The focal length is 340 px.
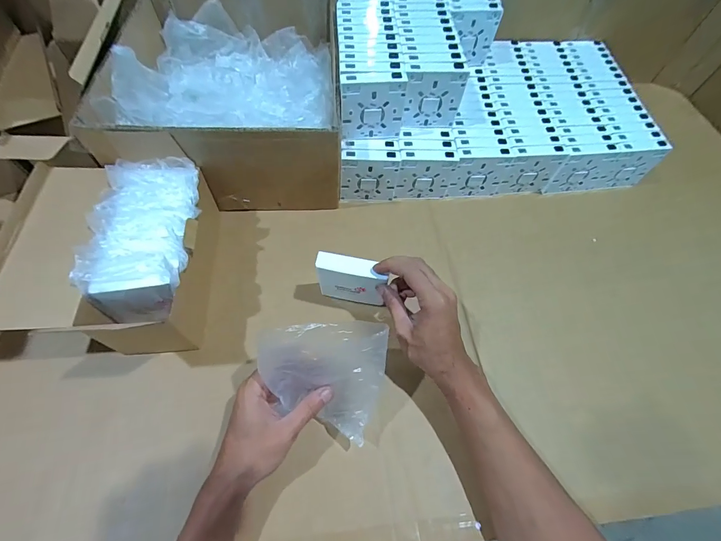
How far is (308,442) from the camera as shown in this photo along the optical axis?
1.239 feet

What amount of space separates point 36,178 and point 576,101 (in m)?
0.80

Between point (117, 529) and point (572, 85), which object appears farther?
point (572, 85)

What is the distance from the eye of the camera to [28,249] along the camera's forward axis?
0.39 m

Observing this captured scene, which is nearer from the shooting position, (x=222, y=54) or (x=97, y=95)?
(x=97, y=95)

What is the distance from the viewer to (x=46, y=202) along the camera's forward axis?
41.0 centimetres

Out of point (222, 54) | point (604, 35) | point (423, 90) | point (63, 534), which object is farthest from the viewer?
point (604, 35)

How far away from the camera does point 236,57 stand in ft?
1.97

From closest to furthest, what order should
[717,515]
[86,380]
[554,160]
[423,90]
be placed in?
[86,380] → [423,90] → [554,160] → [717,515]

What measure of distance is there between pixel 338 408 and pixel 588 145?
53.2cm

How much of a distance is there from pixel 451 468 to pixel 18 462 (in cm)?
46.1

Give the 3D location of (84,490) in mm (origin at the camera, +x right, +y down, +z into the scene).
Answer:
(-284, 226, 351)

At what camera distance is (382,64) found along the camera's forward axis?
446 millimetres

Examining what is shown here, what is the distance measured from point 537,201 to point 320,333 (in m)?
0.44

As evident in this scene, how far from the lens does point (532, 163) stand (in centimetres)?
52.9

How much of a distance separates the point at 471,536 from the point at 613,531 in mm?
1047

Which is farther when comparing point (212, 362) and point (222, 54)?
point (222, 54)

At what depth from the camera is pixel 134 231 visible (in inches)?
15.17

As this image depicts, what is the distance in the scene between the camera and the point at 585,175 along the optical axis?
56.1 centimetres

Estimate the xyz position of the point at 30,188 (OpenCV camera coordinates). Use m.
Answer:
(-0.388, -0.096, 0.402)

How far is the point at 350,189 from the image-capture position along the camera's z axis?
0.54 meters

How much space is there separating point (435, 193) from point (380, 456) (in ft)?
1.28

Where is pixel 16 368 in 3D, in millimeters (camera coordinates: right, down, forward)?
(-402, 114, 398)
